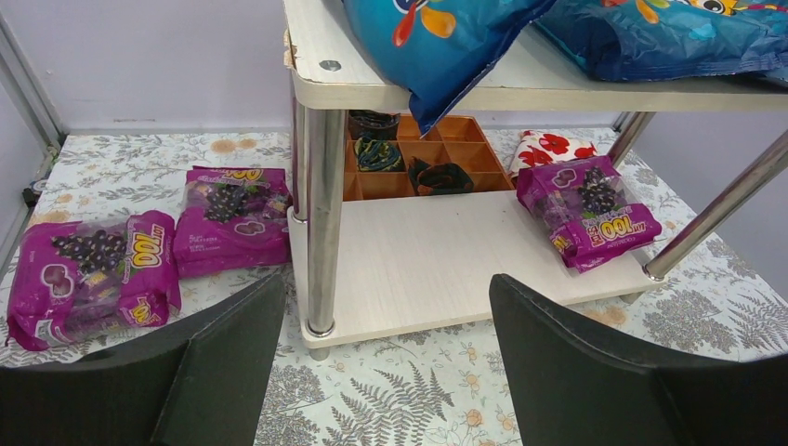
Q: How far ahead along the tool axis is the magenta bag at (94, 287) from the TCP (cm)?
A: 13.7 centimeters.
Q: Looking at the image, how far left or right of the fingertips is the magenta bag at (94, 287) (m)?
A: Left by 0.316 meters.
